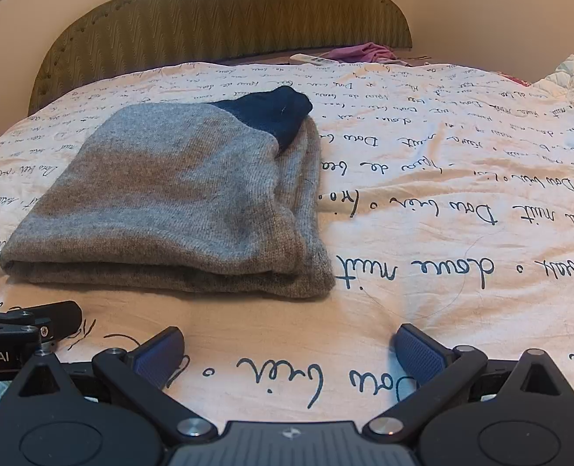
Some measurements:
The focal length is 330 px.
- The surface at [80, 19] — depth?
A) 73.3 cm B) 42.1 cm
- A
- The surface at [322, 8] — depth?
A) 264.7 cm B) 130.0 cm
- B
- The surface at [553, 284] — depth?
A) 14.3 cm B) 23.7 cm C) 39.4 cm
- A
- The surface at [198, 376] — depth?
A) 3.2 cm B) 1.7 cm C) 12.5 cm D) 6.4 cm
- C
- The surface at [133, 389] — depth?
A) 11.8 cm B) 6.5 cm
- B
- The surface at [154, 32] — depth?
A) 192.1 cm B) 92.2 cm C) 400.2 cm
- B
